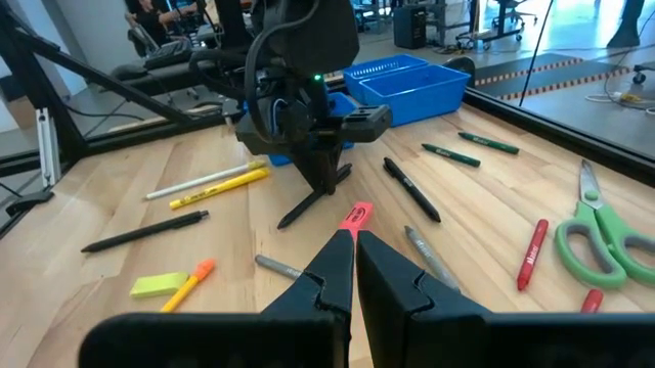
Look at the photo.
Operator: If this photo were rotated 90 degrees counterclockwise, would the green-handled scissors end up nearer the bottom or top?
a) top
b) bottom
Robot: a)
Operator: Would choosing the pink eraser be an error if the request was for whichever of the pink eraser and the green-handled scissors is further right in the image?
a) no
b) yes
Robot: b)
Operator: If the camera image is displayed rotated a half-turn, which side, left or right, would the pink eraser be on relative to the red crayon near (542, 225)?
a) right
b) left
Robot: a)
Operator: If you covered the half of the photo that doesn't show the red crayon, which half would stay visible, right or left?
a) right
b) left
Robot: a)
